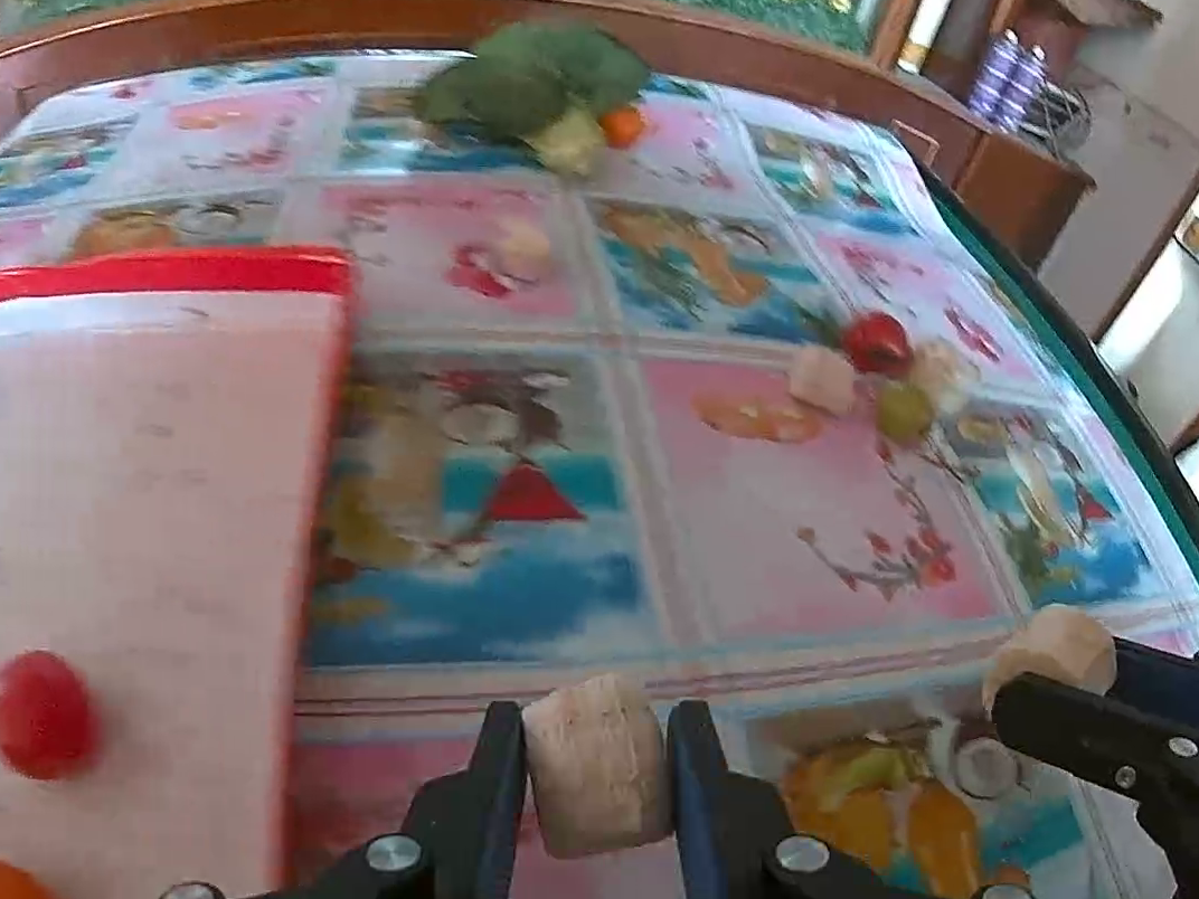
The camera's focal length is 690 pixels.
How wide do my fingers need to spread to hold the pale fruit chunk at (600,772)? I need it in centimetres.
2.1 centimetres
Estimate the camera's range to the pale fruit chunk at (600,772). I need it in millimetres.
101 millimetres
